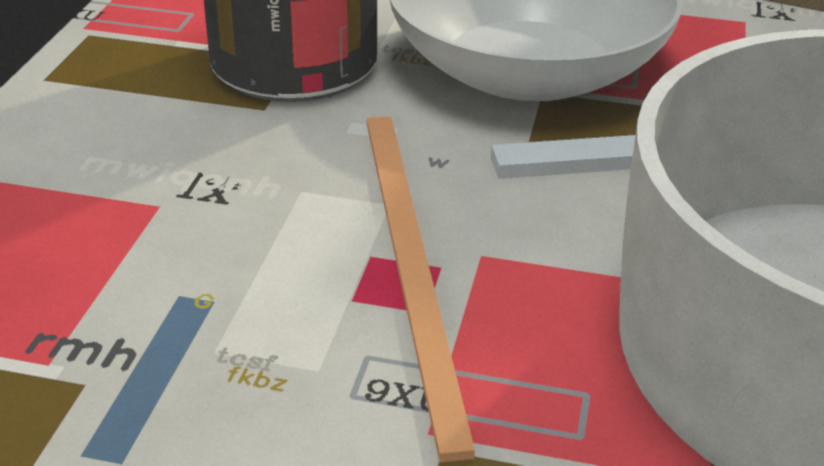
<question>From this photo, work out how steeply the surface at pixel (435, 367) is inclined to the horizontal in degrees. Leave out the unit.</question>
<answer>0</answer>
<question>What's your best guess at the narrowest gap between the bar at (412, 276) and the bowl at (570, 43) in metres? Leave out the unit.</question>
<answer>0.026</answer>
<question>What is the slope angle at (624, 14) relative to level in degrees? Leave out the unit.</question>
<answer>46</answer>
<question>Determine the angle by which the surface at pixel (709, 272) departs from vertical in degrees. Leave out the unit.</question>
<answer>0</answer>
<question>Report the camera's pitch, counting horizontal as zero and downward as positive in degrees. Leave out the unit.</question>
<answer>37</answer>
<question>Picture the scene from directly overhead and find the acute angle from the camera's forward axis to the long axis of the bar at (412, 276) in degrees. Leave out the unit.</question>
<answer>9</answer>
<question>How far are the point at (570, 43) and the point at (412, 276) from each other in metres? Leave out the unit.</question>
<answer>0.167</answer>
